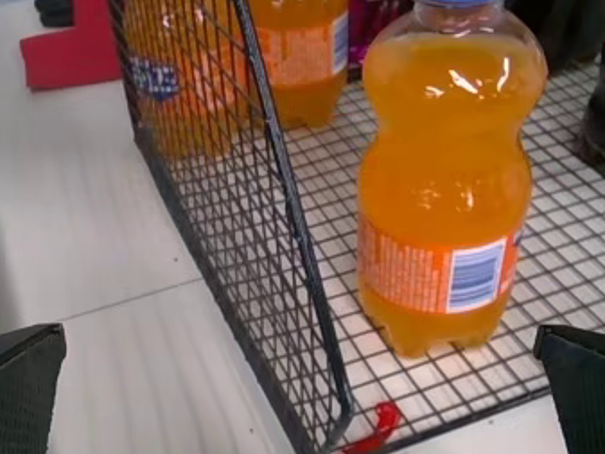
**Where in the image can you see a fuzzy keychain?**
I don't see the fuzzy keychain anywhere in the frame.

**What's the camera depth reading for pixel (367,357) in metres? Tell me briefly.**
That's 0.302 meters.

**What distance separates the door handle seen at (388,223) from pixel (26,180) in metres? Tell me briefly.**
This photo doesn't show any door handle.

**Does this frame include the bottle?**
yep

